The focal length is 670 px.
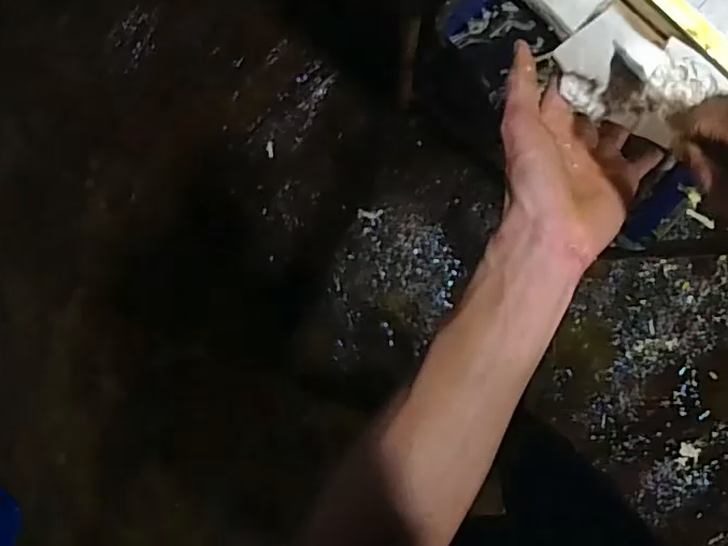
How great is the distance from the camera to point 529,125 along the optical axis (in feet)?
1.187

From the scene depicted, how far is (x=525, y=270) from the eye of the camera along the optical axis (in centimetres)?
35.5

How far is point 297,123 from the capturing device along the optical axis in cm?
134.2

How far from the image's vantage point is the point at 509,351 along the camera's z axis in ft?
1.165

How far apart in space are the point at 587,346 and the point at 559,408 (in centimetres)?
14.7

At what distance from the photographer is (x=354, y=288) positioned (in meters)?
1.348

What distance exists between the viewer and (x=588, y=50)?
1.188ft

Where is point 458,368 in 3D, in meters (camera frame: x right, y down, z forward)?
(0.050, 0.051, 0.356)

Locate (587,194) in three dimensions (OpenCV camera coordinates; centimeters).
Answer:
(13.0, -4.6, 37.1)

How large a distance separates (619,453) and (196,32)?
50.64 inches

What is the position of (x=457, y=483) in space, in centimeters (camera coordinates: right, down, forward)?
(4.5, 11.6, 35.4)

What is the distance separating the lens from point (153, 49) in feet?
4.409

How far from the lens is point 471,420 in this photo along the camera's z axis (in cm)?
35.1

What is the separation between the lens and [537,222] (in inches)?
13.96
